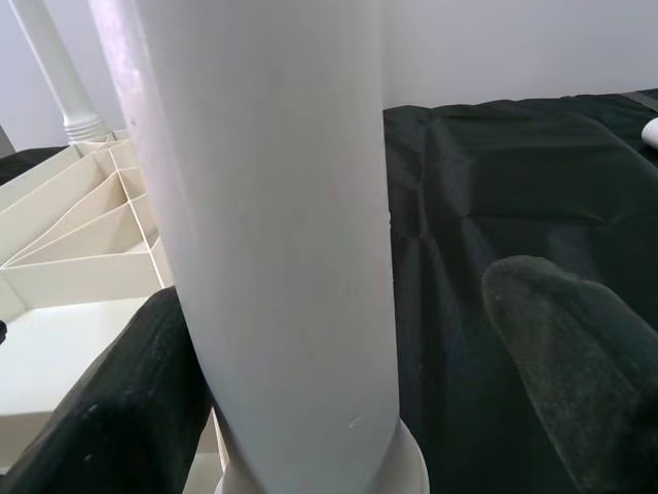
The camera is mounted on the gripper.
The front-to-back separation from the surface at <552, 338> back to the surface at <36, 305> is 24.3 cm.
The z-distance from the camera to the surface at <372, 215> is 6.3 cm.
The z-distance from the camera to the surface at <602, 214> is 36.1 cm.
